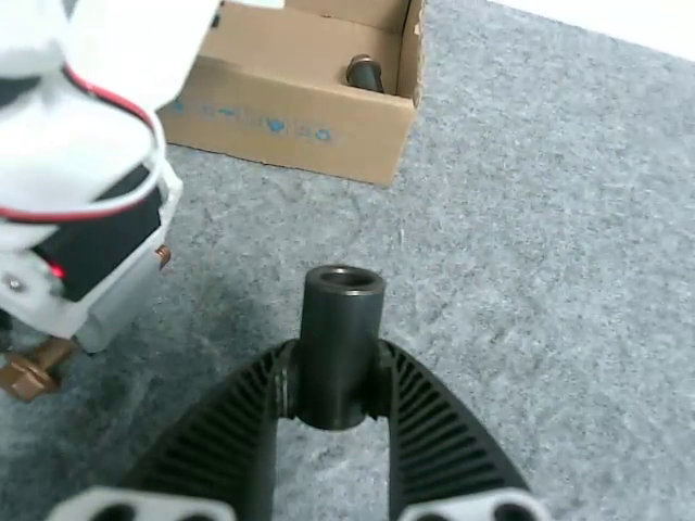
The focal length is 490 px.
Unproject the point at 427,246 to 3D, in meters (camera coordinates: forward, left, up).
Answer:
(0.233, -0.032, 0.007)

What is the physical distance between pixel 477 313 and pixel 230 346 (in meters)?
0.106

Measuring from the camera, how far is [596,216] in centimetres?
26.4

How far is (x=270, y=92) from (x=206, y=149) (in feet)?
0.169

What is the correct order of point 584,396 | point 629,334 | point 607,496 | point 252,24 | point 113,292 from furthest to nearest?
point 252,24 > point 629,334 > point 584,396 > point 607,496 > point 113,292

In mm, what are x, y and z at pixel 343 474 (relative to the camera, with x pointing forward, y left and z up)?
(169, 6, -74)

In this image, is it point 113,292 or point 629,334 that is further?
point 629,334

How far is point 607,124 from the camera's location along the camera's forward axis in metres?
0.313

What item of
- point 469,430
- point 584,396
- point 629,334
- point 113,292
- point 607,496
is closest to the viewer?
point 469,430

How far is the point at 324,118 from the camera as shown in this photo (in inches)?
8.62

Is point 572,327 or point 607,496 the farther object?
point 572,327

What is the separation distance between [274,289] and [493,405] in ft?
0.330

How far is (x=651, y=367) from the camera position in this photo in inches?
8.48

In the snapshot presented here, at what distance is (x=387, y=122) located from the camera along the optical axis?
0.217m

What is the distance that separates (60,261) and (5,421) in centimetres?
9.4

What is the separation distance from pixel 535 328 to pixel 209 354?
139 millimetres

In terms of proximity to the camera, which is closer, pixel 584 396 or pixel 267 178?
pixel 584 396

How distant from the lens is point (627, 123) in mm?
318

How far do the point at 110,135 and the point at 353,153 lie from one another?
0.462 feet

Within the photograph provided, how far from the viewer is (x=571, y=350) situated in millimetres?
213

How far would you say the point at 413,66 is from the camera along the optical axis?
246 mm

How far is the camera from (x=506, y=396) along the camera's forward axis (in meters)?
0.196

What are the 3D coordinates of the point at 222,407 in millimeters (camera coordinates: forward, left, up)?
(96, 27, -29)
